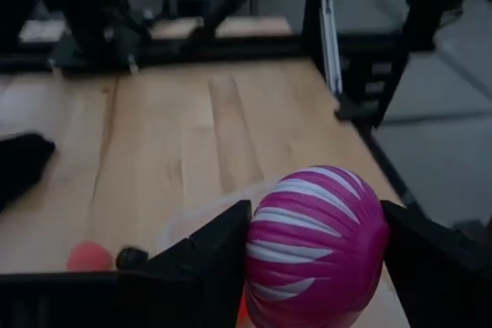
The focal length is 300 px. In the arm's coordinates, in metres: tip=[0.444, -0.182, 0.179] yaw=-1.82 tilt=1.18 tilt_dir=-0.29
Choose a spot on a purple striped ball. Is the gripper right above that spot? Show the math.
Purple striped ball: at (315, 245)
Spot straight below the gripper: (315, 218)
Error right in the image ≈ -0.005 m
Error up in the image ≈ -0.023 m
Image right, in the arm's axes = (cos(yaw), sin(yaw)) = (cos(-1.82), sin(-1.82)) = (-0.247, -0.969)
Image up, in the arm's axes = (-sin(yaw), cos(yaw)) = (0.969, -0.247)
Move = error right · image right + error up · image up = -0.005 · (-0.247, -0.969) + (-0.023) · (0.969, -0.247) = (-0.021, 0.011) m
Goal = tip + move = (0.444, -0.182) + (-0.021, 0.011) = (0.423, -0.171) m
Distance to move = √((-0.021)² + 0.011²) = 0.024 m
Lined up (within 0.02 m)? 0.024 ≥ 0.02, so no
